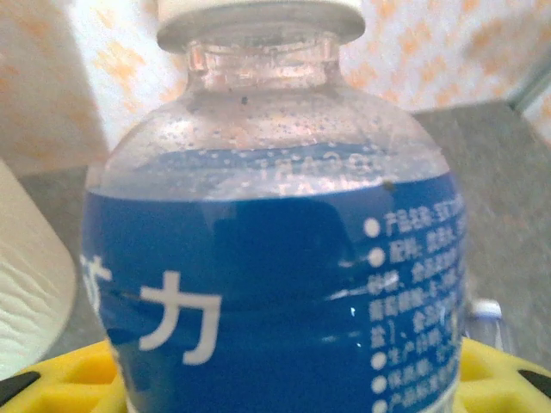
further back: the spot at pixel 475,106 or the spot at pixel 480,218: the spot at pixel 475,106
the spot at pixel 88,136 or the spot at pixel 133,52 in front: the spot at pixel 133,52
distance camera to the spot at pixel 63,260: 38.2 cm
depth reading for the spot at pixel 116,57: 40.5 cm
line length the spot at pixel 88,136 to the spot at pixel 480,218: 62.4 cm
